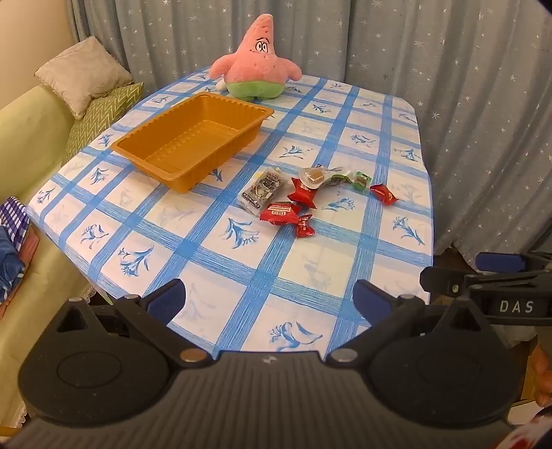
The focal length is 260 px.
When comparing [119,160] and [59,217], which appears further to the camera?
[119,160]

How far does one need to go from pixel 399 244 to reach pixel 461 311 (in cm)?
30.9

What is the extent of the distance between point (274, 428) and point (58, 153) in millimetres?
1506

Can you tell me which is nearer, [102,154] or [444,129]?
[102,154]

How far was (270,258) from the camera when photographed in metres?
0.340

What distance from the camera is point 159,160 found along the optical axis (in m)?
0.482

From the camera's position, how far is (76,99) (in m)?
0.882

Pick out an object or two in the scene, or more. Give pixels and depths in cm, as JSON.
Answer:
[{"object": "lone red candy", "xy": [385, 195], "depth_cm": 39.8}, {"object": "dark grey packet", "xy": [263, 190], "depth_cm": 39.4}, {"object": "table", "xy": [310, 275], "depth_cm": 32.2}, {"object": "empty orange plastic tray", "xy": [193, 138], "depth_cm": 53.4}, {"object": "pink star plush toy", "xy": [257, 62], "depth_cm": 55.4}]

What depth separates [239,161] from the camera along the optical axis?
18.80 inches

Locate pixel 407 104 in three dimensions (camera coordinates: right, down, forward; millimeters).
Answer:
(459, -379, 703)

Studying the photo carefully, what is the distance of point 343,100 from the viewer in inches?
26.65

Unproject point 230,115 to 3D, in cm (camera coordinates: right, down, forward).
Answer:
(-8.7, -23.3, 54.3)

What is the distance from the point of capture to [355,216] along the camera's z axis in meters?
0.388

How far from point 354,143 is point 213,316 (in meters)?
0.443

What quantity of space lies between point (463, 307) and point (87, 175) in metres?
0.623

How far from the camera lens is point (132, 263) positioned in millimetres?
329

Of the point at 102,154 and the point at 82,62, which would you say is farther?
the point at 82,62

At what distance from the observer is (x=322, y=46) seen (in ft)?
2.341
